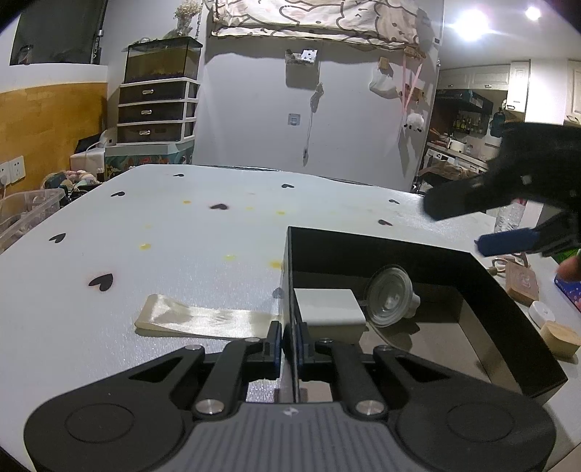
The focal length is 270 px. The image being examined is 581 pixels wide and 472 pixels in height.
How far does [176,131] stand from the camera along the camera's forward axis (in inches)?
37.61

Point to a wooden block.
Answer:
(523, 284)

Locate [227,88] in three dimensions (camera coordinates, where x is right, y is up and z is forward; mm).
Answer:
(-292, 827, 1051)

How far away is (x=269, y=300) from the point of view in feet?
0.816

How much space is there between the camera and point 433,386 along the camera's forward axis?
0.063 m

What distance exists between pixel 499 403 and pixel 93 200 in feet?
1.884

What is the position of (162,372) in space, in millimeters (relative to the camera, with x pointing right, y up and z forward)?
(-42, -35, 78)

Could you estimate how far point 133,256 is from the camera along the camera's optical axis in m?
0.276

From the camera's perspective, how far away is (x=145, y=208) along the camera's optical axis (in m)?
0.391

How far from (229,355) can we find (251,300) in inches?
6.20

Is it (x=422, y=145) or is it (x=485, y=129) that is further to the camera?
(x=485, y=129)

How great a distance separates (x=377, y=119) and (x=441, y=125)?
8.540 ft

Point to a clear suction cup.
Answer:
(389, 295)

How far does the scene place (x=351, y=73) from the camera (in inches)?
39.44

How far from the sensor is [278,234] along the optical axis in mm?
368

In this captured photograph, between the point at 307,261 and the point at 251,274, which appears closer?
the point at 307,261

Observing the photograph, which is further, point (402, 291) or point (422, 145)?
point (422, 145)

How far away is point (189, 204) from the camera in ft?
1.388

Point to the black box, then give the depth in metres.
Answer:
(427, 254), 0.242 metres

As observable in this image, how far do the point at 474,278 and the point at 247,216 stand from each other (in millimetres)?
320

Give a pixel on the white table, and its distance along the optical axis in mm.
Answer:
(181, 235), 331 mm
